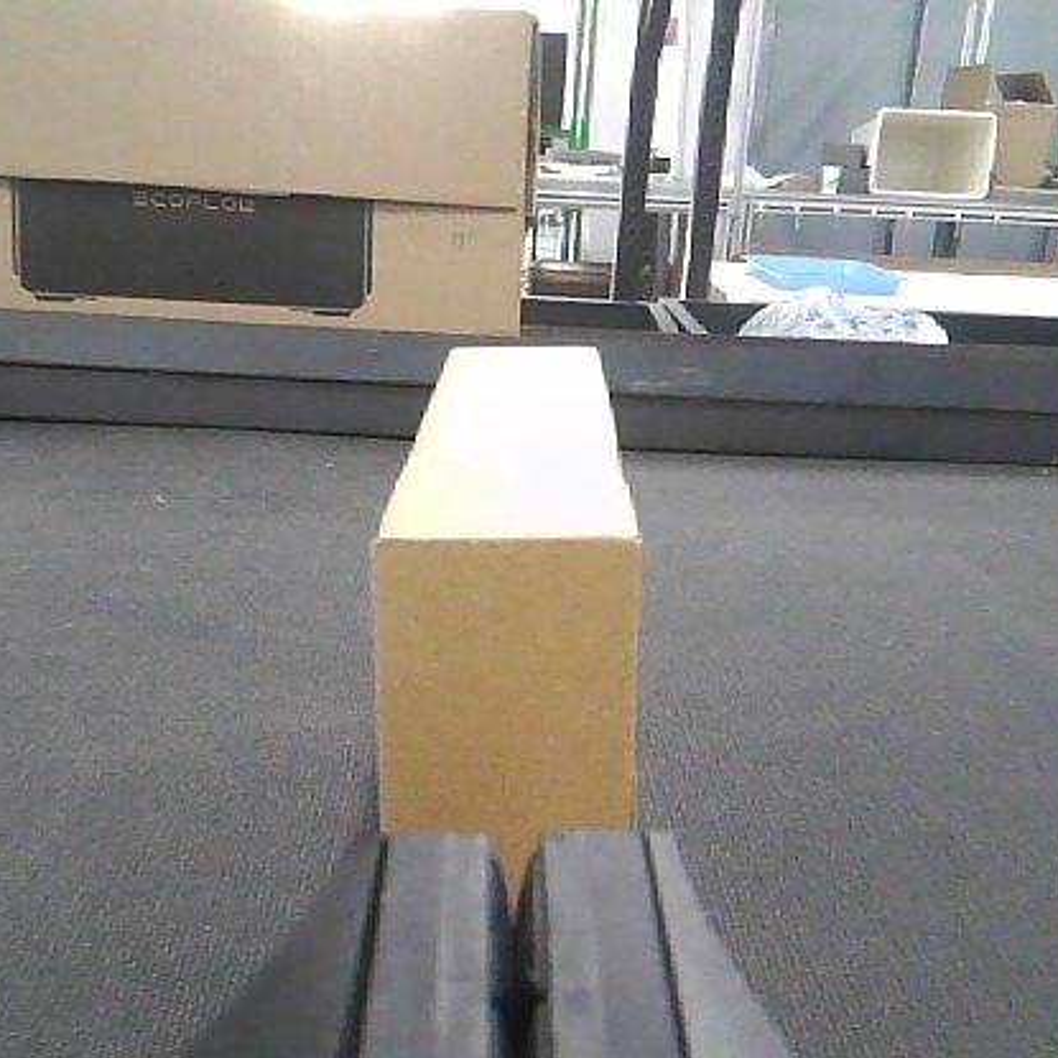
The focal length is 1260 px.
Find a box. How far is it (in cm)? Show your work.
Pixel: (503, 613)
Edge pixels: (373, 618), (638, 618)
Apparent size = 638 - 373 = 265 px
Actual size ≈ 5.3 cm
Depth = focal length · actual size / apparent size = 1260 · 5.3 / 265 = 25.2 cm
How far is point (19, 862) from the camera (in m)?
0.395
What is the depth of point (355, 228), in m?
0.898
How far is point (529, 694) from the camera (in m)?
0.256
